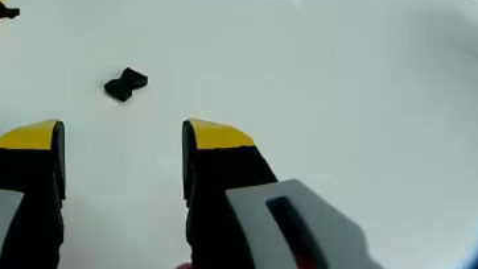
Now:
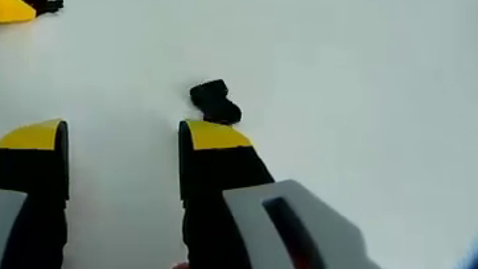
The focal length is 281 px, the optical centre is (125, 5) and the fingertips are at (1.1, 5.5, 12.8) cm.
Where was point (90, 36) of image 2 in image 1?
[40, 39]
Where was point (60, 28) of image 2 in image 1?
[15, 33]
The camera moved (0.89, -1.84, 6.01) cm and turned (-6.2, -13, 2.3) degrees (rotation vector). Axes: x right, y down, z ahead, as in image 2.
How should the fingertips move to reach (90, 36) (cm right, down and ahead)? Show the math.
Match in image 1: (40, 39)
Lens distortion: small
Without the rotation = (40, 39) rotated by (6.2, 13, -2.3) degrees = (107, 10)
Shift in y = 10 - 36 = -26 px
Pixels from centre = 10 - 5 = 5 px
Depth = (focal length × move down - pixels from centre × move ahead) / shift = (281 × (-1.84) - 5 × 6.01) / (-26) = (-517.04 - 30.05) / (-26) = -547.09 / (-26) = 21.0 cm
Right of the camera = (x - centre x) × depth / focal length = (90 - 125) × 21.0 / 281 = -2.6 cm
Down from the camera = (y - centre y) × depth / focal length = (36 - 5) × 21.0 / 281 = 2.3 cm
From the fingertips = (right, down, depth) - fingertips = (-2.6, 2.3, 21.0) - (1.1, 5.5, 12.8) = (-3.7, -3.2, 8.2) cm
Would the fingertips close on that exact spot? no
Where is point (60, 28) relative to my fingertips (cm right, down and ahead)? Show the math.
Match in image 1: (15, 33)
Lens distortion: too large to triangulate
Depth ≈ 23.3 cm
Right of the camera = (x - centre x) × depth / focal length = (60 - 125) × 23.3 / 281 = -5.4 cm
Down from the camera = (y - centre y) × depth / focal length = (28 - 5) × 23.3 / 281 = 1.9 cm
From the fingertips = (right, down, depth) - fingertips = (-5.4, 1.9, 23.3) - (1.1, 5.5, 12.8) = (-6.5, -3.6, 10.5) cm
Would the fingertips close on that exact spot? no
